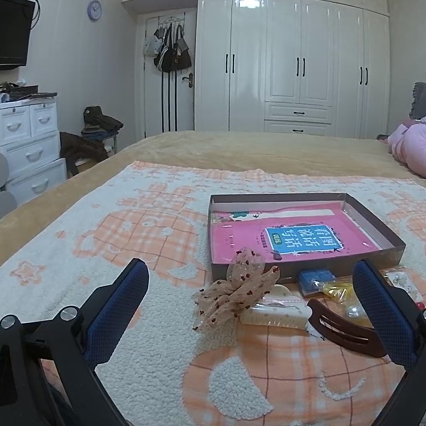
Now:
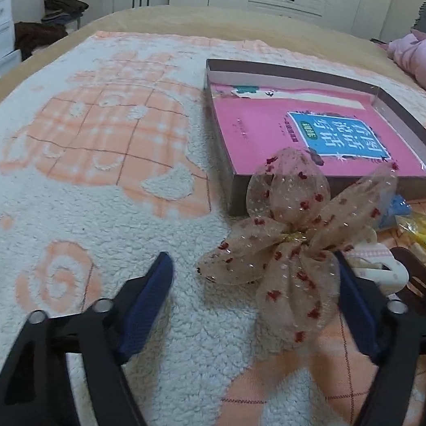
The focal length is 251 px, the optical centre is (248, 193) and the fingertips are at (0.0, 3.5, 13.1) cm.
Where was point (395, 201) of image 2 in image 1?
[323, 274]
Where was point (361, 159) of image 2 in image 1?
[314, 253]
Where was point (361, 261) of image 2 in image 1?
[277, 304]
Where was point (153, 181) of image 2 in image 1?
[174, 270]
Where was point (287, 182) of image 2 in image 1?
[239, 266]
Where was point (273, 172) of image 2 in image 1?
[234, 261]
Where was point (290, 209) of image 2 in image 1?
[236, 279]
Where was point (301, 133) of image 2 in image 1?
[270, 241]
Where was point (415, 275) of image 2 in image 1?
[322, 314]
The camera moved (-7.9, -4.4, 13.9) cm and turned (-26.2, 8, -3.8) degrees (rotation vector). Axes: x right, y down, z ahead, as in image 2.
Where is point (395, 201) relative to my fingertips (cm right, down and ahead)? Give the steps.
Match in image 1: (323, 274)
Lens distortion: too large to triangulate
Depth by eye ≈ 18.9 cm
Right of the camera ≈ 12.6 cm
Down from the camera ≈ 0.6 cm
From the fingertips = (right, down, depth) - fingertips = (12.6, 0.6, 18.9) - (0.0, 3.5, 13.1) = (12.6, -2.9, 5.8) cm
Between the fingers? no
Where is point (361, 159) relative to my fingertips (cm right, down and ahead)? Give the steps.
Match in image 1: (314, 253)
Lens distortion: too large to triangulate
Depth by eye ≈ 26.0 cm
Right of the camera ≈ 12.7 cm
Down from the camera ≈ -3.8 cm
From the fingertips = (right, down, depth) - fingertips = (12.7, -3.8, 26.0) - (0.0, 3.5, 13.1) = (12.7, -7.3, 12.9) cm
Between the fingers? no
